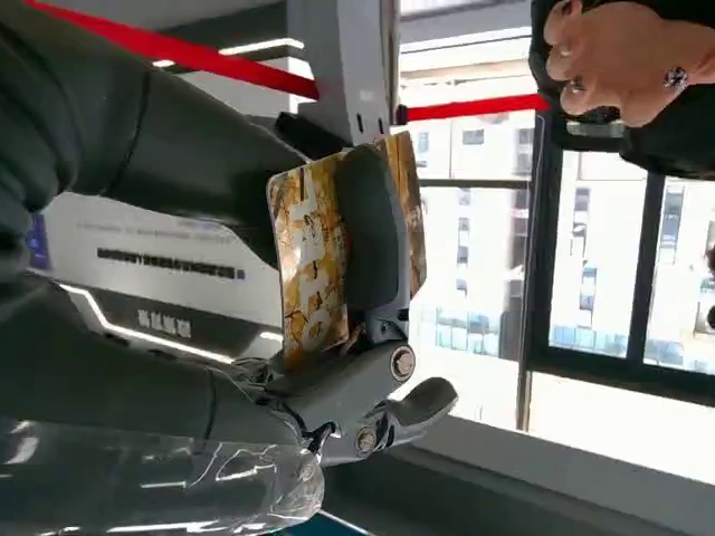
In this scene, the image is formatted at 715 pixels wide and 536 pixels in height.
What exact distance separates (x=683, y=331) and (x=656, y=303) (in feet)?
0.738

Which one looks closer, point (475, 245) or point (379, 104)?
point (379, 104)

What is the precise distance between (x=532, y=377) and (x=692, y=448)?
3.494 feet

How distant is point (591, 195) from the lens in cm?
309.1

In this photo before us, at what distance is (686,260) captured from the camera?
2861 millimetres

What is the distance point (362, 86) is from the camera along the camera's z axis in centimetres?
125.0

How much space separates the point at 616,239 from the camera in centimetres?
305.0

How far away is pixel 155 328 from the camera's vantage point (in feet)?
13.896

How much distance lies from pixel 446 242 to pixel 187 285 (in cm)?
209.8

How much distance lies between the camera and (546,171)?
3.140m

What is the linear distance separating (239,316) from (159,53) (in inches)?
113.31

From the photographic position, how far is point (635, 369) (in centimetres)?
309.7

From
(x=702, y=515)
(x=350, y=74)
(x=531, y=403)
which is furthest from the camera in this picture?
(x=531, y=403)

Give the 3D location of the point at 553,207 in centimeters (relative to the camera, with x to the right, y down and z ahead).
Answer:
(129.7, -40.2, 316.8)

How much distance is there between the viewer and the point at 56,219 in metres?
4.811

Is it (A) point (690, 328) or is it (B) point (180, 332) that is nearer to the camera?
(A) point (690, 328)

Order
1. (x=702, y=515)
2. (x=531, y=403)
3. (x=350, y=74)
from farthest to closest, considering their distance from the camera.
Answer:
(x=531, y=403)
(x=702, y=515)
(x=350, y=74)

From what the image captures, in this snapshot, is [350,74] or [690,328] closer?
[350,74]

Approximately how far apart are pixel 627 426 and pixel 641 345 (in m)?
0.612

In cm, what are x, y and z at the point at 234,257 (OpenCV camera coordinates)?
(-90.2, -7.7, 356.2)

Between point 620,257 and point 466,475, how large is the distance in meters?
1.806

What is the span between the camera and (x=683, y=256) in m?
2.866

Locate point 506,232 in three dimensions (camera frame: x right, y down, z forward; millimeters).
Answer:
(1100, -259, 3546)
